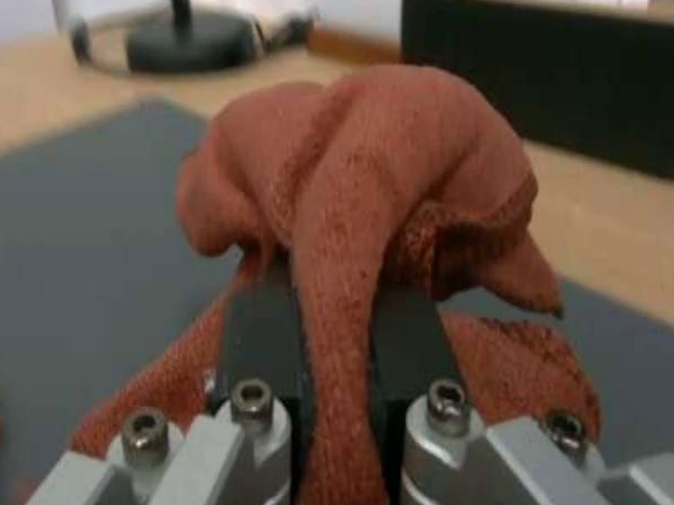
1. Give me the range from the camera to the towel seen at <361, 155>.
Approximately 4.9 inches
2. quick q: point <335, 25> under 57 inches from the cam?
Yes
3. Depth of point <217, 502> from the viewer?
Approximately 2.7 inches
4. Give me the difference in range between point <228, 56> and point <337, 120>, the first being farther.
Approximately 17.3 inches
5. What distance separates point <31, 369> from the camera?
Approximately 9.3 inches
